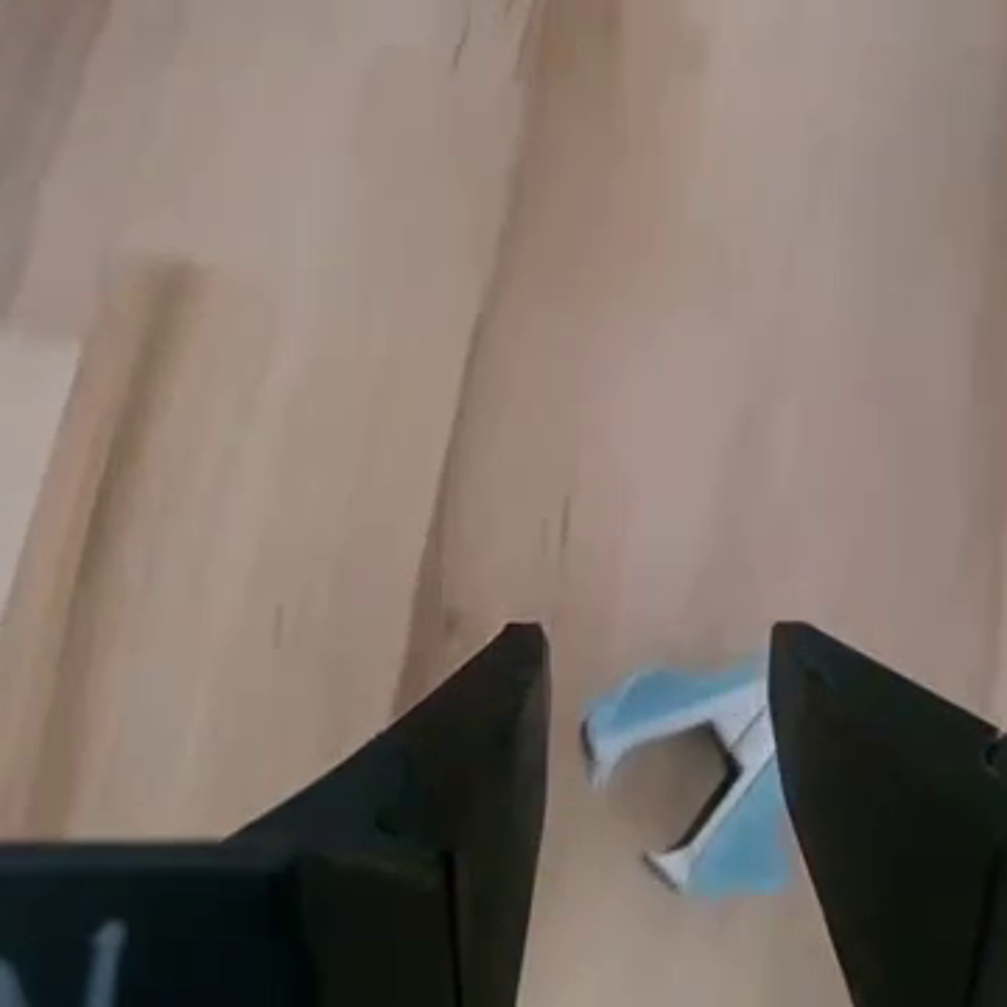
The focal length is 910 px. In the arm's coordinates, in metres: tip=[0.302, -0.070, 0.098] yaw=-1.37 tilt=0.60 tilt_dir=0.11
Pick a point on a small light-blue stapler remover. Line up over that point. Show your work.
Small light-blue stapler remover: pixel (737, 846)
Going straight down, the gripper lands at: (610, 702)
Gap right in the image ≈ 0.025 m
Gap up in the image ≈ -0.030 m
Image right, in the arm's axes = (cos(yaw), sin(yaw)) = (cos(-1.37), sin(-1.37)) = (0.199, -0.980)
Image up, in the arm's axes = (-sin(yaw), cos(yaw)) = (0.980, 0.199)
Move = gap right × image right + gap up × image up = 0.025 × (0.199, -0.980) + (-0.030) × (0.980, 0.199) = (-0.024, -0.030) m
Target = tip + move = (0.302, -0.070) + (-0.024, -0.030) = (0.278, -0.100) m
Length of the move = √((-0.024)² + (-0.030)²) = 0.038 m
Already lined up (within 0.02 m)? 0.038 ≥ 0.02, so no
